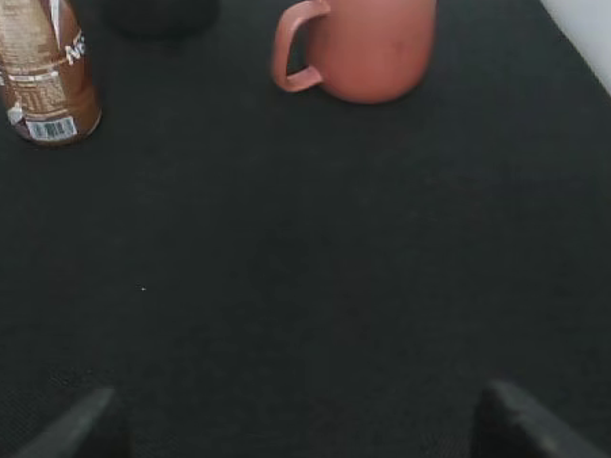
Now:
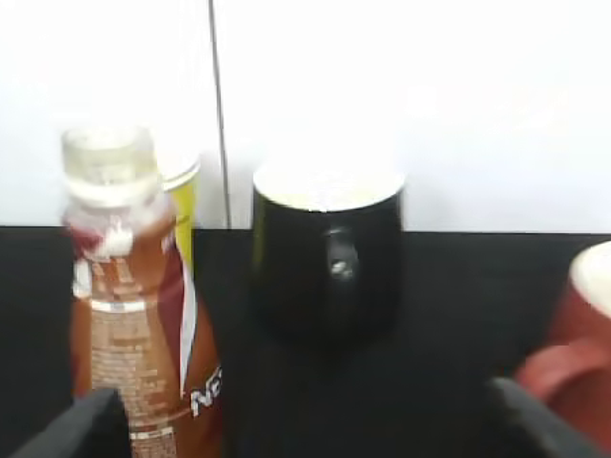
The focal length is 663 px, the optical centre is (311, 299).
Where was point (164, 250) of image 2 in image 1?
out of view
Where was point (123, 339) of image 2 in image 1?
[13, 5]
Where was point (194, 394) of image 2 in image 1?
[67, 48]
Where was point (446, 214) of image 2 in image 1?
out of view
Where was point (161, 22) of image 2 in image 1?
out of view
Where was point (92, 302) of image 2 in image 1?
out of view
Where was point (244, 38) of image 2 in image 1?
out of view
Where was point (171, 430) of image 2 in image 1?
[56, 73]
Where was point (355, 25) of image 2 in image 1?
out of view
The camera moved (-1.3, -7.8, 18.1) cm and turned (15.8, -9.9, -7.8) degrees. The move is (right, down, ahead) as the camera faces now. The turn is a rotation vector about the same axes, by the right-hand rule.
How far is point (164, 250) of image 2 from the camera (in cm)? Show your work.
In image 1: out of view, so can't triangulate
Depth by eye ≈ 22.1 cm
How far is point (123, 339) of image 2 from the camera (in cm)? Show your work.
In image 1: (13, 5)
Lens distortion: small
With the camera's turn undone = (13, 5) rotated by (-15.8, 9.9, 7.8) degrees = (185, 189)
Disparity in y = 189 - 339 = -150 px
Pixels from centre = 189 - 299 = -110 px
Depth = (focal length × move down - pixels from centre × move ahead) / disparity = (663 × (-7.8) - (-110) × 18.1) / (-150) = (-5171.4 - (-1991)) / (-150) = -3180.4 / (-150) = 21.2 cm
